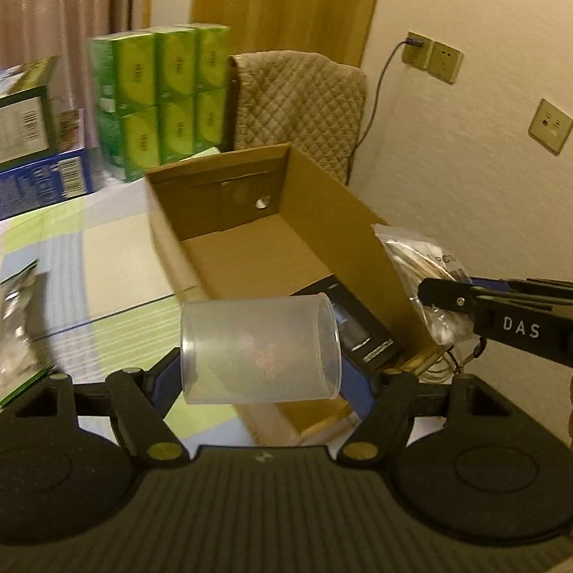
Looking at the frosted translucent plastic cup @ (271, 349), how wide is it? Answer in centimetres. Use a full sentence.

Edge to edge, the frosted translucent plastic cup @ (271, 349) spans 4.6 cm.

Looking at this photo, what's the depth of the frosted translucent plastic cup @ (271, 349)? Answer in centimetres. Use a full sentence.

The estimated depth of the frosted translucent plastic cup @ (271, 349) from the camera is 14.1 cm.

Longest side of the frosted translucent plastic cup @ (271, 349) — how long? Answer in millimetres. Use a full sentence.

At its longest, the frosted translucent plastic cup @ (271, 349) measures roughly 68 mm.

